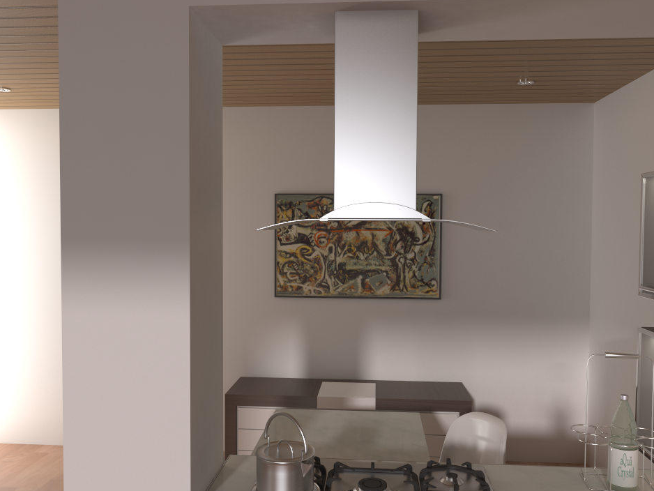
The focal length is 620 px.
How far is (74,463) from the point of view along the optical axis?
190 cm

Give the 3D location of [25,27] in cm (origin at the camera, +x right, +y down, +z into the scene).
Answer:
(-140, -101, 288)

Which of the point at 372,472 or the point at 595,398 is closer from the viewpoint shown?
the point at 372,472

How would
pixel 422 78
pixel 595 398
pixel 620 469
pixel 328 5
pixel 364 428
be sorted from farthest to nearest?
pixel 595 398, pixel 422 78, pixel 364 428, pixel 620 469, pixel 328 5

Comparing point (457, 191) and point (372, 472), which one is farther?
point (457, 191)

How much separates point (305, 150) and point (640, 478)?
326 centimetres

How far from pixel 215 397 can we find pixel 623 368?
2954mm

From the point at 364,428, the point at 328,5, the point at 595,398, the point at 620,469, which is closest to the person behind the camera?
the point at 328,5

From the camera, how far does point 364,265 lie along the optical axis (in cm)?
473

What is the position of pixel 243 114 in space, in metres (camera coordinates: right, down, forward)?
(-0.64, -1.01, 4.78)

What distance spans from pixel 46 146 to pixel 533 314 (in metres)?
4.01

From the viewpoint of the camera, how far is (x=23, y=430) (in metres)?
5.01

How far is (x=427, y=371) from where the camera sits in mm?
4732

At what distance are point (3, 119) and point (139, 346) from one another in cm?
390

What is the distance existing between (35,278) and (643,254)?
4.34m

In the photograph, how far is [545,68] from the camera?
3573mm

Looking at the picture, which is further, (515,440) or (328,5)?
(515,440)

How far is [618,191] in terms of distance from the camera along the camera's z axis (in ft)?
13.5

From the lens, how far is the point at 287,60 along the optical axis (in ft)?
11.3

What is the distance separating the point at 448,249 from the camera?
185 inches

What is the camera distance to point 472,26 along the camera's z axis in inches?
78.8

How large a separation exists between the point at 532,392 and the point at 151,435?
11.6ft

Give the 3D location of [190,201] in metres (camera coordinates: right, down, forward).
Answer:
(-0.41, -0.13, 1.85)
